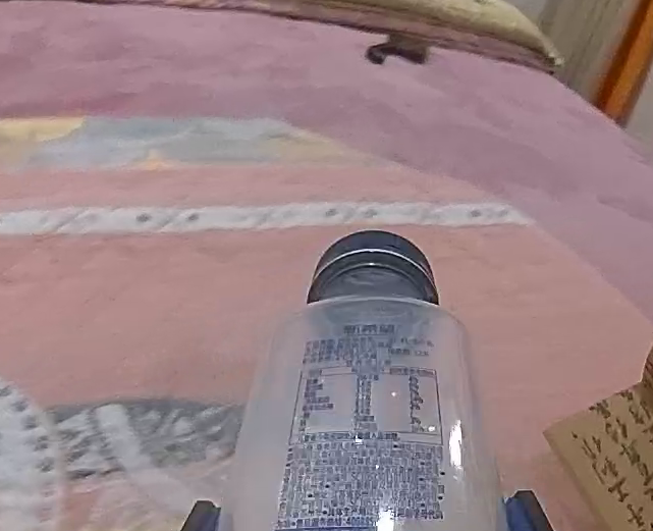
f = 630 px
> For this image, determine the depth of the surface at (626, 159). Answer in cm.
130.8 centimeters
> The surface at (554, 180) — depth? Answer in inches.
40.0 inches
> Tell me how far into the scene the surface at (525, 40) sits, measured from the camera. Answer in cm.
176.9 centimeters
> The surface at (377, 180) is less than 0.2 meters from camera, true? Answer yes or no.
No
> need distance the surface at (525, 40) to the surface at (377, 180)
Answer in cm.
166.8 centimeters
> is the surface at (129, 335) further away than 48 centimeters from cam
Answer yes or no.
No
